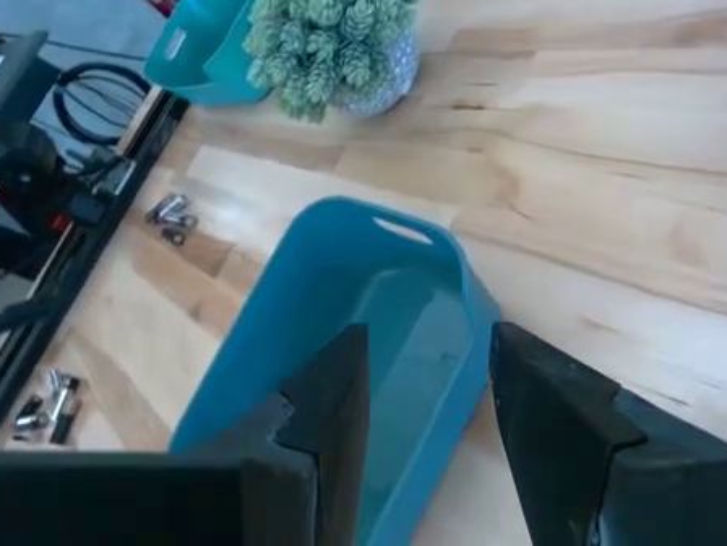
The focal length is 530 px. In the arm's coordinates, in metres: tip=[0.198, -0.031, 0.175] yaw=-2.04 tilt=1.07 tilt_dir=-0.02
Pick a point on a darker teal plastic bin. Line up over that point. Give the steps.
Darker teal plastic bin: at (286, 314)
Spot straight below the gripper: (659, 473)
Gap right in the image ≈ -0.188 m
Gap up in the image ≈ 0.110 m
Image right, in the arm's axes = (cos(yaw), sin(yaw)) = (cos(-2.04), sin(-2.04)) = (-0.452, -0.892)
Image up, in the arm's axes = (-sin(yaw), cos(yaw)) = (0.892, -0.452)
Move = gap right · image right + gap up · image up = -0.188 · (-0.452, -0.892) + 0.110 · (0.892, -0.452) = (0.183, 0.118) m
New position = tip + move = (0.198, -0.031) + (0.183, 0.118) = (0.381, 0.087) m
Length of the move = √(0.183² + 0.118²) = 0.218 m
Lined up before the move (within 0.02 m)? 0.218 ≥ 0.02, so no
